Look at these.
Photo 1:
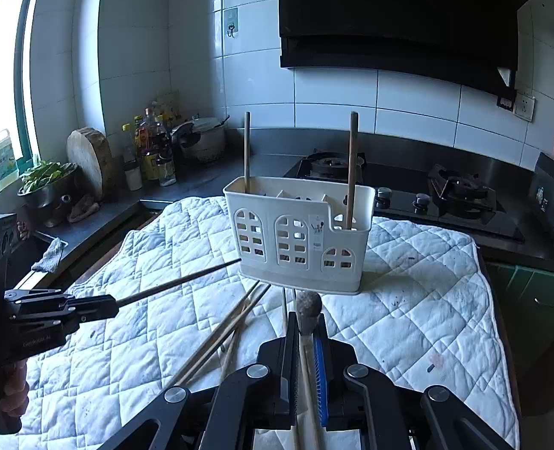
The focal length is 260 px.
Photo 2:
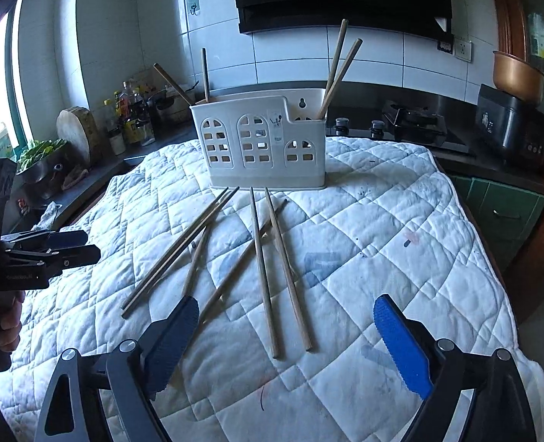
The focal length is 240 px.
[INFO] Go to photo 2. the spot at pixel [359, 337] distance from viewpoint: 16.6 cm.
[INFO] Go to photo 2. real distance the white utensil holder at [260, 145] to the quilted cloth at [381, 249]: 20.8 cm.
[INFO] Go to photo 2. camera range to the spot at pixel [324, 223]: 28.4 cm.
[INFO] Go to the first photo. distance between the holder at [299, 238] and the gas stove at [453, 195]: 59.6 cm.
